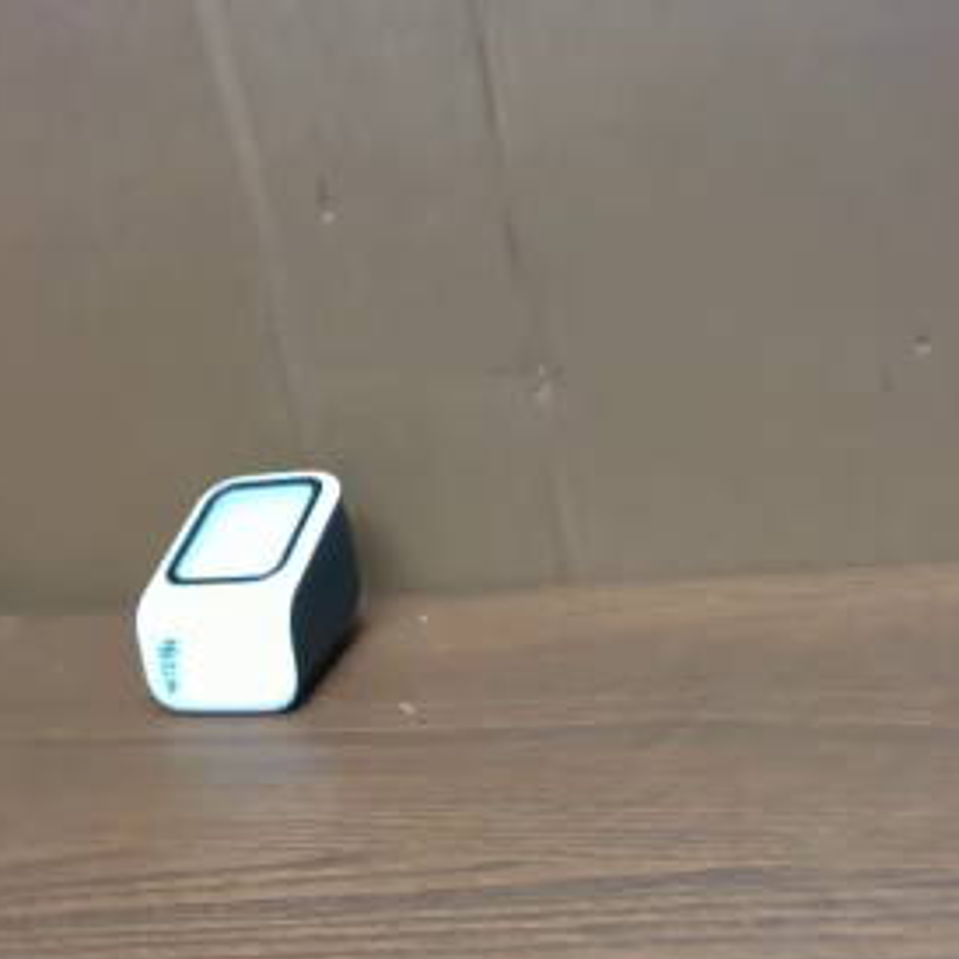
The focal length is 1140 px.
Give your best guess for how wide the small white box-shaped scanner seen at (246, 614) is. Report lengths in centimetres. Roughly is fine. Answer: about 11 cm
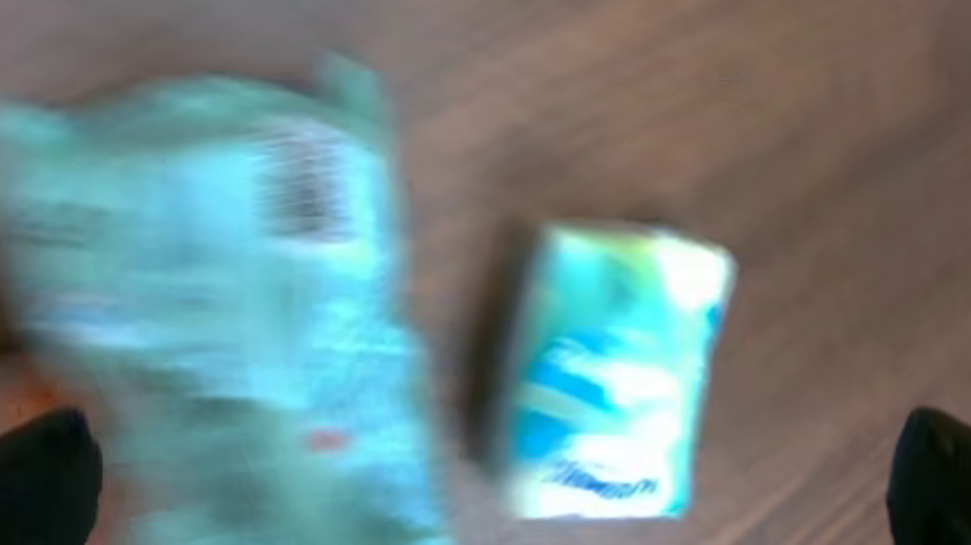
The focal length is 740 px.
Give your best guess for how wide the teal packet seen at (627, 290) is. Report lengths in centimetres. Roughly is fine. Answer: about 5 cm
